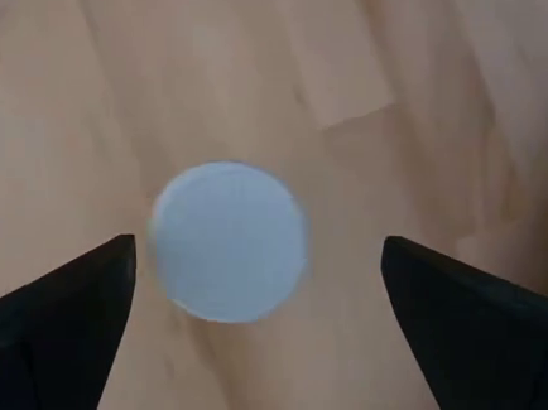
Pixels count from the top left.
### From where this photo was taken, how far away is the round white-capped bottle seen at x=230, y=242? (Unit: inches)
The depth at the round white-capped bottle seen at x=230, y=242 is 4.3 inches.

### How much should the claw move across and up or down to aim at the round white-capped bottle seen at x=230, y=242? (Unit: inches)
For a straight-on approach to the round white-capped bottle seen at x=230, y=242, shift the end effector 0.4 inches to the left and 0.2 inches up.

